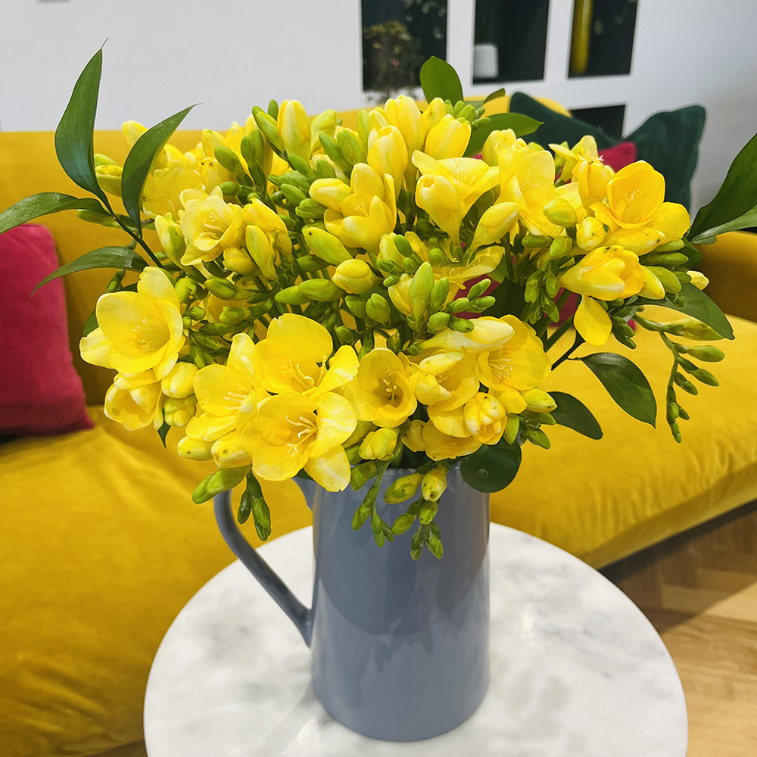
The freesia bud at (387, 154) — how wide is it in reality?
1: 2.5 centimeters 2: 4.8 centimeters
1
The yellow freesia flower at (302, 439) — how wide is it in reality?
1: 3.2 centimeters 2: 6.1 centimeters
2
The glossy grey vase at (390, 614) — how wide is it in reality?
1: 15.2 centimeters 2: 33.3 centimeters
1
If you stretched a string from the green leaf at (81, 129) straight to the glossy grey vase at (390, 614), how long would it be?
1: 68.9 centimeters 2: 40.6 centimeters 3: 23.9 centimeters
2
